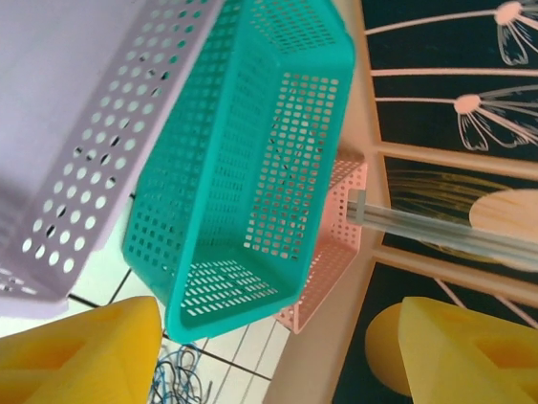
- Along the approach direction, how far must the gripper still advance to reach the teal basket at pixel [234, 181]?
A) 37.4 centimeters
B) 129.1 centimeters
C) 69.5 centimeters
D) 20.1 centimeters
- A
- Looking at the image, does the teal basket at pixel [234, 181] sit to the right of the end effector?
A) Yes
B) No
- B
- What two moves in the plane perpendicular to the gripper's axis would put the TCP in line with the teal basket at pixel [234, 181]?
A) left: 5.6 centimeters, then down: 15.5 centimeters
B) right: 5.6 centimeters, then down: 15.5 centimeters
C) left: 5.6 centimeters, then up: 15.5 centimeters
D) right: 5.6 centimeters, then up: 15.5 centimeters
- A
